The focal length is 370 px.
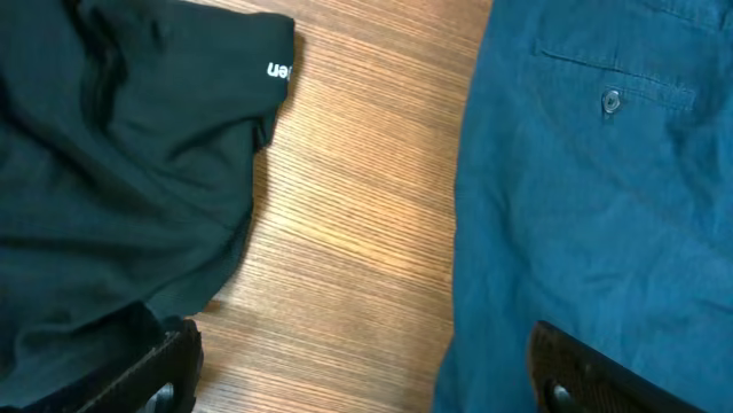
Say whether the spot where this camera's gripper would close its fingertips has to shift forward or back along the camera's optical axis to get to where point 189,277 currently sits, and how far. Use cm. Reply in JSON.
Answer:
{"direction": "forward", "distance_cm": 11.5}

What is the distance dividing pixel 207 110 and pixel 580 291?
26.2 cm

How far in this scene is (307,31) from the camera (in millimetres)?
245

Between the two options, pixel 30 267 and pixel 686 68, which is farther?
pixel 686 68

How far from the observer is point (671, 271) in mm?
253

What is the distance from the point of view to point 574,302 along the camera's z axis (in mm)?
243

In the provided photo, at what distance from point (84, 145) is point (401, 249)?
19.5 cm

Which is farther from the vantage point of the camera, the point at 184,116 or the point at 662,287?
the point at 662,287

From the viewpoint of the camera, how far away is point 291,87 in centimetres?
24.3

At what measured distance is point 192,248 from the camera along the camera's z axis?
209 mm

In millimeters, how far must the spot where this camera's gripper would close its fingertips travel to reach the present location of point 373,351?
161

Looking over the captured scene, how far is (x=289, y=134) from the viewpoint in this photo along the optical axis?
242 mm

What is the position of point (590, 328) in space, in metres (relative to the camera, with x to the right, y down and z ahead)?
(0.148, 0.081, 0.244)

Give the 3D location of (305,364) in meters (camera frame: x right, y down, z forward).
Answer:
(-0.040, 0.101, 0.238)

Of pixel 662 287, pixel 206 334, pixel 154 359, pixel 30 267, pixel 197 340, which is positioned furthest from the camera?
pixel 662 287

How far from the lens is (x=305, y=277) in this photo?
0.240m

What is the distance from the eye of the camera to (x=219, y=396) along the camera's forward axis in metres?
0.231

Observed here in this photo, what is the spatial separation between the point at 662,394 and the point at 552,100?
0.230 metres

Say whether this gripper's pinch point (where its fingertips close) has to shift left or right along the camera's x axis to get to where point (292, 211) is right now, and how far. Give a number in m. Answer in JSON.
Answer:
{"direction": "left", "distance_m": 0.047}

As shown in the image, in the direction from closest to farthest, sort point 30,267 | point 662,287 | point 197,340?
1. point 197,340
2. point 30,267
3. point 662,287

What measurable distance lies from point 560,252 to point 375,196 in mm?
127

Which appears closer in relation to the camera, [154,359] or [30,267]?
[154,359]

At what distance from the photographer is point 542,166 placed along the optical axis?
244 mm

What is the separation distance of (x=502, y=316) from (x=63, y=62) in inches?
11.35

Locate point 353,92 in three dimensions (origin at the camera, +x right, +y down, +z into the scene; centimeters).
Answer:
(-0.9, -7.6, 24.8)

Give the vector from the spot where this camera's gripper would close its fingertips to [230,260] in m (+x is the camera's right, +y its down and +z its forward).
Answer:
(-0.081, -0.001, 0.129)

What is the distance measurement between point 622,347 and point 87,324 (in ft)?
1.059
